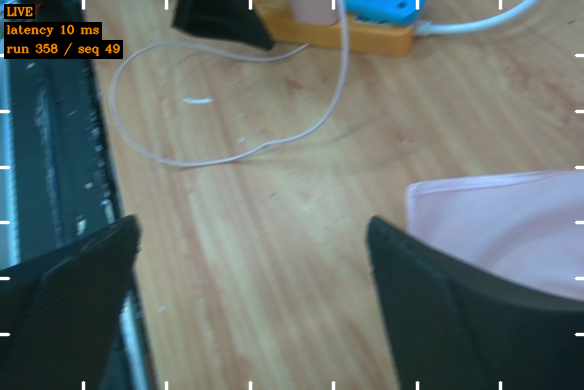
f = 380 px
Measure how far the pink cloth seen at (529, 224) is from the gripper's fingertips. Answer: 20.7 centimetres.
